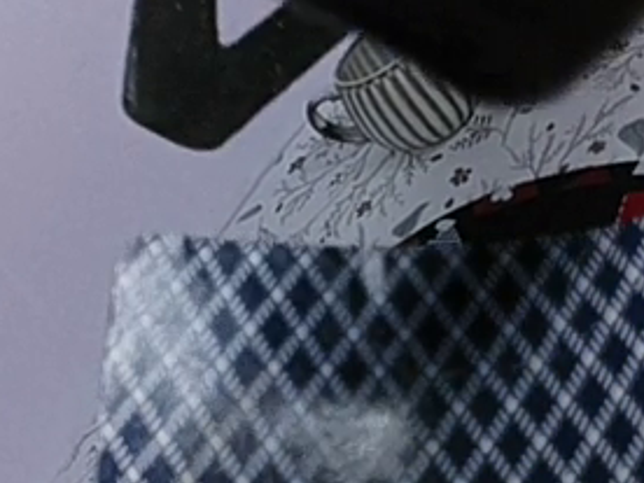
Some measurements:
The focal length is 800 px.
Q1. Work out how far the spot at pixel (115,8) is from the camera's viewpoint. (in meters)
A1. approx. 0.612 metres

Q2. How far off is the spot at pixel (631,206) from whoever took this picture? (in meters)
A2. approx. 0.409 metres

Q3. Distance of the spot at pixel (472,302) from camera < 0.09 metres?
A3. yes

Q4. How far does the camera sit from the spot at pixel (211,194)? (in meters)
A4. approx. 0.686 metres

Q5. Compute the norm of the vector from the spot at pixel (388,323) to the spot at pixel (472,302). (in meters)
A5. approx. 0.007 metres

Q6. Depth estimate for the spot at pixel (183,274), please. (in meters)
A6. approx. 0.065 metres

Q7. what is distance of the spot at pixel (388,323) to the camera
(in meters)
A7. approx. 0.061 metres

Q8. depth from camera for the spot at pixel (187,257)
(in meters)
A8. approx. 0.065 metres

